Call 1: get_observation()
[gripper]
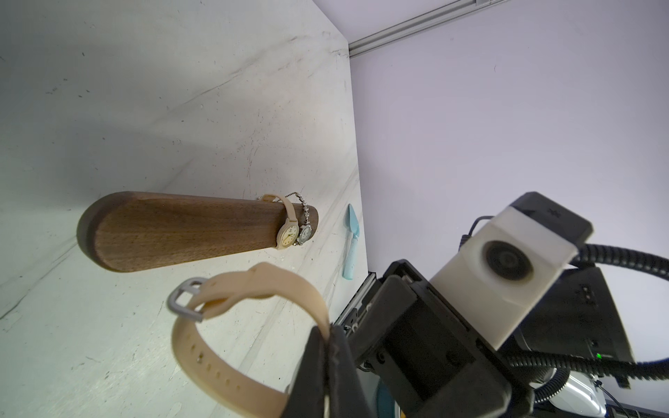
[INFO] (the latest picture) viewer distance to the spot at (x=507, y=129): 0.63 metres.
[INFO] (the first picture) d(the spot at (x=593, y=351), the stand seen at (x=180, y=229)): 0.30 metres.
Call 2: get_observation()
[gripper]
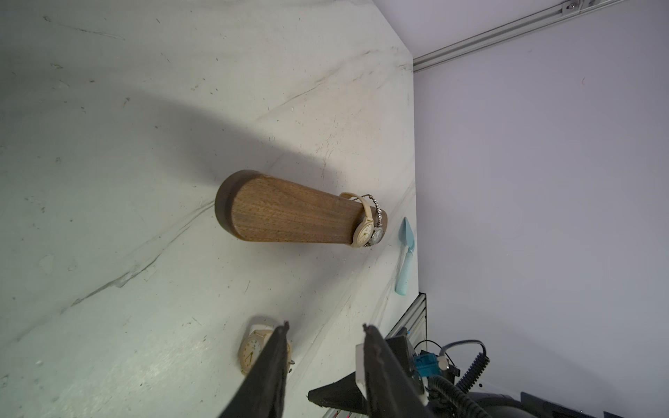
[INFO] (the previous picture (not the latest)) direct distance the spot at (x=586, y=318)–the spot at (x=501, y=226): 0.12 metres.
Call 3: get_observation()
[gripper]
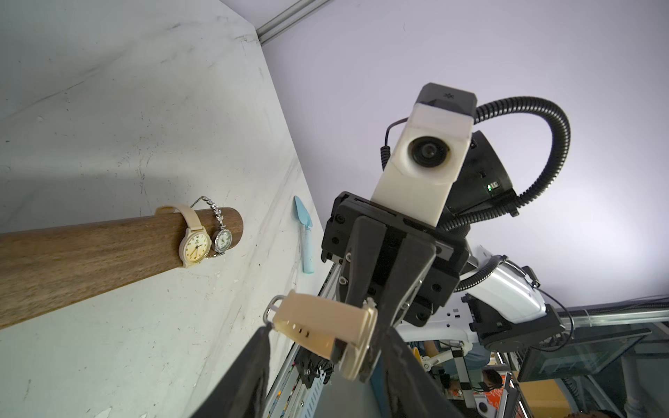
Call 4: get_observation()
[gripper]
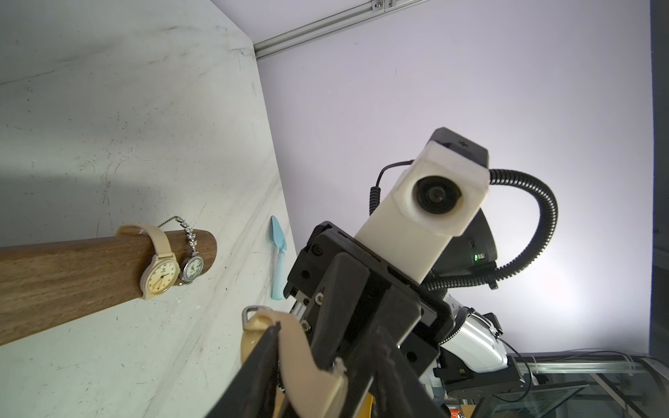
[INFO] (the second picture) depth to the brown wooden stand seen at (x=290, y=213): 0.19 metres.
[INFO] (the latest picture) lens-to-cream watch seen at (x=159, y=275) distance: 0.21 metres.
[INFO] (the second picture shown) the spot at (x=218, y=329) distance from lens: 0.23 metres.
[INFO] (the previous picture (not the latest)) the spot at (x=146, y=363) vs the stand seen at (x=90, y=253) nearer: The stand seen at (x=90, y=253).
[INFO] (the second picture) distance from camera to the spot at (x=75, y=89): 0.16 metres.
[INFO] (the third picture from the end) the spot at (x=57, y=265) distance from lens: 0.15 metres.
